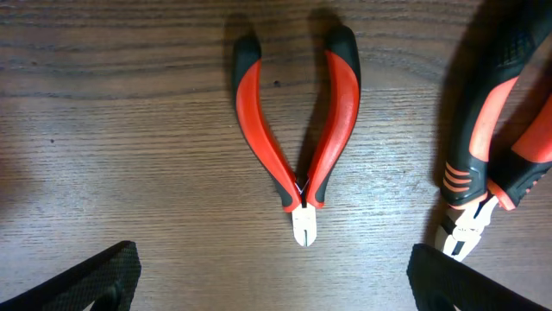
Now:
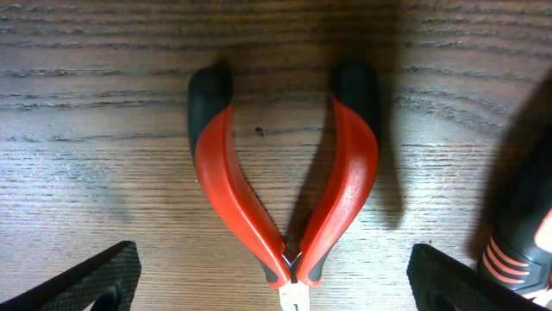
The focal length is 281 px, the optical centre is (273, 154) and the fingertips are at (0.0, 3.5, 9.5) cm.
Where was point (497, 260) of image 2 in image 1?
[451, 177]
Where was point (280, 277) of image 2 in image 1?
[294, 199]
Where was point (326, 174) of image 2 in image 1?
[324, 116]
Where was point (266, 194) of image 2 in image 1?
[281, 135]
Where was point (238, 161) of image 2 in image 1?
[262, 108]
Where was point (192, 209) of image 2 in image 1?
[226, 151]
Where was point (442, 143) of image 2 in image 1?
[402, 88]
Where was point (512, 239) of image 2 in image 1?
[459, 157]
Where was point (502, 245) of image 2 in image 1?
[453, 163]
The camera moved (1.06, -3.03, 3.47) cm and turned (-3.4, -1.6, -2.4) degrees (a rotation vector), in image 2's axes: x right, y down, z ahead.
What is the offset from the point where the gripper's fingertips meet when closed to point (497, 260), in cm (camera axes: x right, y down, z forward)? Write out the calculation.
In image 1: (451, 177)
Lens distortion: small
With the camera's turn undone = (451, 177) rotated by (3.4, 1.6, 2.4) degrees = (461, 168)
Disparity in y = 168 − 260 = -92 px
Pixels from centre = 168 − 154 = 14 px
Depth = (focal length × move down − pixels from centre × move ahead) ÷ disparity = (281 × (-3.03) − 14 × 3.47) ÷ (-92) = (-851.43 − 48.58) ÷ (-92) = -900.01 ÷ (-92) = 9.8 cm
Right of the camera = (x − centre x) × depth ÷ focal length = (497 − 273) × 9.8 ÷ 281 = 7.8 cm
Down from the camera = (y − centre y) × depth ÷ focal length = (260 − 154) × 9.8 ÷ 281 = 3.7 cm
Offset = (right, down, depth) − fingertips = (7.8, 3.7, 9.8) − (0.0, 3.5, 9.5) = (7.8, 0.2, 0.3) cm
Between the fingers? no
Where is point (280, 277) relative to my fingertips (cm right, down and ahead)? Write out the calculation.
In image 1: (294, 199)
Lens distortion: small
With the camera's turn undone = (294, 199) rotated by (3.4, 1.6, 2.4) degrees = (300, 183)
Disparity in y = 183 − 277 = -94 px
Pixels from centre = 183 − 154 = 29 px
Depth = (focal length × move down − pixels from centre × move ahead) ÷ disparity = (281 × (-3.03) − 29 × 3.47) ÷ (-94) = (-851.43 − 100.63) ÷ (-94) = -952.06 ÷ (-94) = 10.1 cm
Right of the camera = (x − centre x) × depth ÷ focal length = (280 − 273) × 10.1 ÷ 281 = 0.3 cm
Down from the camera = (y − centre y) × depth ÷ focal length = (277 − 154) × 10.1 ÷ 281 = 4.4 cm
Offset = (right, down, depth) − fingertips = (0.3, 4.4, 10.1) − (0.0, 3.5, 9.5) = (0.3, 0.9, 0.6) cm
Between the fingers? maybe
